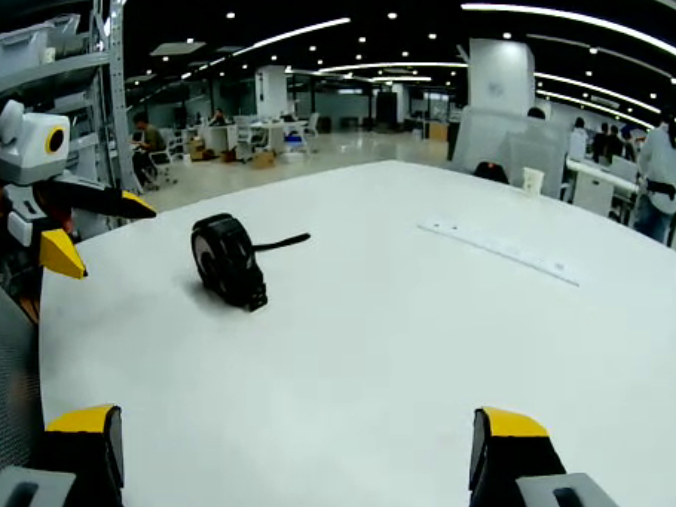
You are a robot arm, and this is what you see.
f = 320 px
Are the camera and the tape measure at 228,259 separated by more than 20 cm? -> Yes
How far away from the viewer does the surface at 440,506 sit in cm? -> 13.4 cm
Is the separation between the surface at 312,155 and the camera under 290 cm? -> No
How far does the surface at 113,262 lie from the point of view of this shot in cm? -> 39.3 cm
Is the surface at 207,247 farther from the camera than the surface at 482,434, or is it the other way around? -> The surface at 207,247
